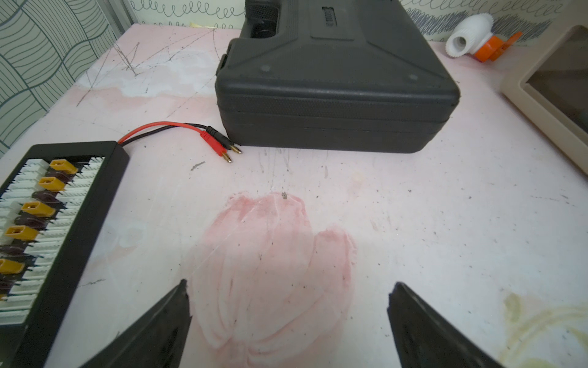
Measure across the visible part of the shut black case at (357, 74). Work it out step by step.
Real size ≈ 17.9 cm
Opposite edges: (216, 69), (452, 78)
Apparent size = sqrt((452 - 216)^2 + (78 - 69)^2) = 236 px
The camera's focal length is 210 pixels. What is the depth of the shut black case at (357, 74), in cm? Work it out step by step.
Distance = focal length * real size / apparent size = 210 * 17.9 / 236 = 15.9 cm
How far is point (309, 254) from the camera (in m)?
0.146
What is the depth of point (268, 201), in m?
0.167
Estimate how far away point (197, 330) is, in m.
0.121
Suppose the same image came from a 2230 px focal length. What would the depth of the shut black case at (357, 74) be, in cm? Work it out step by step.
Distance = focal length * real size / apparent size = 2230 * 17.9 / 236 = 169.1 cm
